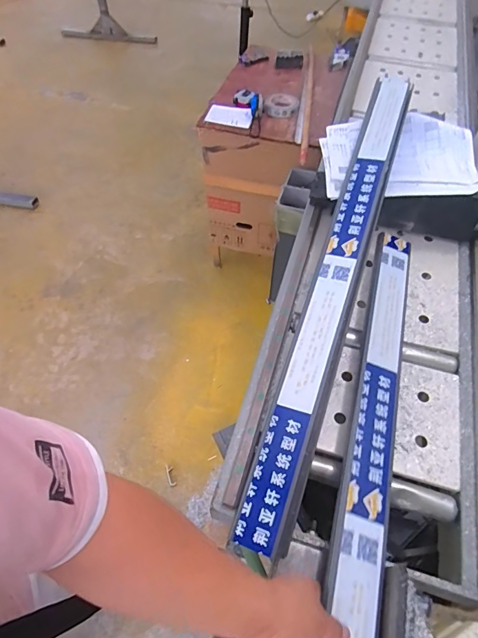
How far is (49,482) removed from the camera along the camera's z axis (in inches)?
11.33

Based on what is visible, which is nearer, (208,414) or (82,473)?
(82,473)

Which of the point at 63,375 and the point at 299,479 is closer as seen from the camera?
the point at 299,479

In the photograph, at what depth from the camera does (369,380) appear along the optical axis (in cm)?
65.5

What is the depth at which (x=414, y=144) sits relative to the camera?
87.2cm

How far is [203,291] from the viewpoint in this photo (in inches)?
72.86

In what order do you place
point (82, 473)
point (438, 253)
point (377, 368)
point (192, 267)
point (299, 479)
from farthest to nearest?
point (192, 267) > point (438, 253) > point (377, 368) > point (299, 479) > point (82, 473)

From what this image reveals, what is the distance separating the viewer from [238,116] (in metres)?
1.35

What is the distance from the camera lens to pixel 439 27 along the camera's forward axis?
154.8 centimetres

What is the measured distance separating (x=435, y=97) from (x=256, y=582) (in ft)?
4.64

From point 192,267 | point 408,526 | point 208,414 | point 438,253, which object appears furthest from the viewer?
point 192,267

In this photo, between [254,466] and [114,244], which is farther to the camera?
[114,244]

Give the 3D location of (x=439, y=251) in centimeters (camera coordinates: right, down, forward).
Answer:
(43.7, -14.8, 89.0)

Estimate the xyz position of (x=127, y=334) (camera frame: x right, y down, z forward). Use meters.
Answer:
(-0.457, 0.064, 1.672)

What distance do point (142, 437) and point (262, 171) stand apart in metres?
1.02

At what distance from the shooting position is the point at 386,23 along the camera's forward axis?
5.153ft

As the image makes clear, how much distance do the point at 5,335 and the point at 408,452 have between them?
156.5cm

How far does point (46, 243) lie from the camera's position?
6.656ft

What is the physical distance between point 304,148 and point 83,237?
1235 mm

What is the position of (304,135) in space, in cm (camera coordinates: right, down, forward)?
(20.7, -57.8, 128.2)

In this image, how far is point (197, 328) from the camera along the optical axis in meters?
1.73

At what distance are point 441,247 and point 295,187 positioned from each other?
1.665 ft

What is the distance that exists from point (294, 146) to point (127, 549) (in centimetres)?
124.3
